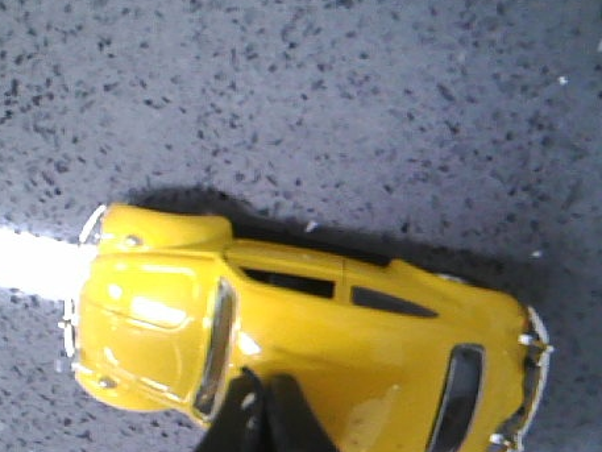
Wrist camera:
**Question:** Need depth of the car seen at (418, 367) from the camera.
(1) 0.242 metres
(2) 0.129 metres
**Answer:** (2) 0.129 metres

**Question:** Q: in the gripper's own frame, how should the end effector translate to align with the car seen at (418, 367)?
(1) right 0.029 metres, up 0.004 metres
(2) left 0.029 metres, up 0.004 metres
**Answer:** (1) right 0.029 metres, up 0.004 metres

